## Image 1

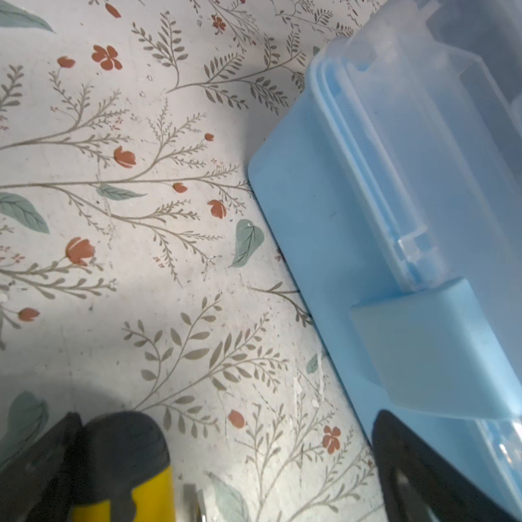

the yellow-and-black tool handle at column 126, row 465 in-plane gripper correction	1.2 inches left, 0.3 inches down
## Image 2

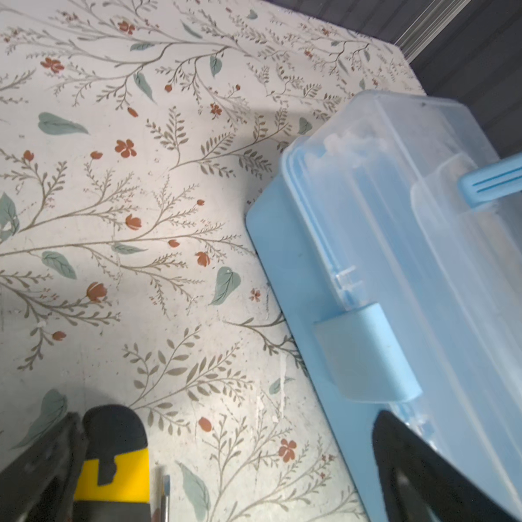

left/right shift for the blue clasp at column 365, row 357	3.0 inches right
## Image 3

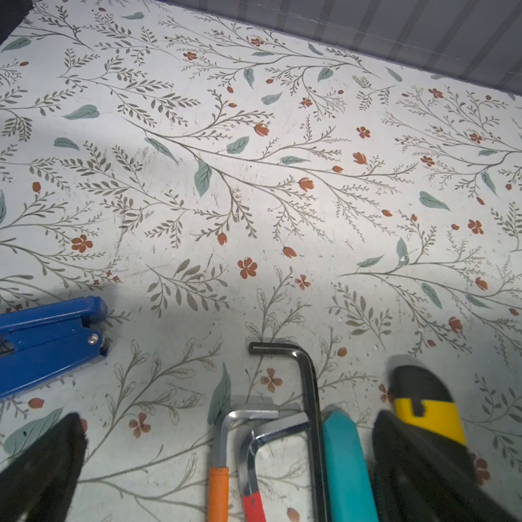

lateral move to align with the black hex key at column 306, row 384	2.2 inches right
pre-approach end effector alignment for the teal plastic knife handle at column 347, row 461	2.9 inches right, 3.7 inches down
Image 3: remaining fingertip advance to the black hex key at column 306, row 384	3.2 inches
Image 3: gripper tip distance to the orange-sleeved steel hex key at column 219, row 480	3.8 inches
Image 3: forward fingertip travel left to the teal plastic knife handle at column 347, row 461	1.8 inches
